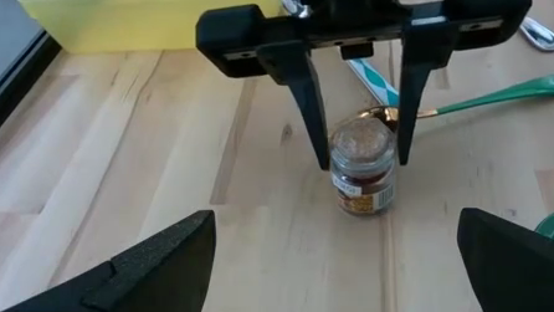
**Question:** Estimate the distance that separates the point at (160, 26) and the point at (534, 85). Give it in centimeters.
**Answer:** Around 33 cm, point to point.

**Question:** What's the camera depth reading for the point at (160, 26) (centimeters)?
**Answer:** The camera is 39 cm from the point at (160, 26).

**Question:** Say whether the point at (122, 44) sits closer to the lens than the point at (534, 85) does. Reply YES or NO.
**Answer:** NO

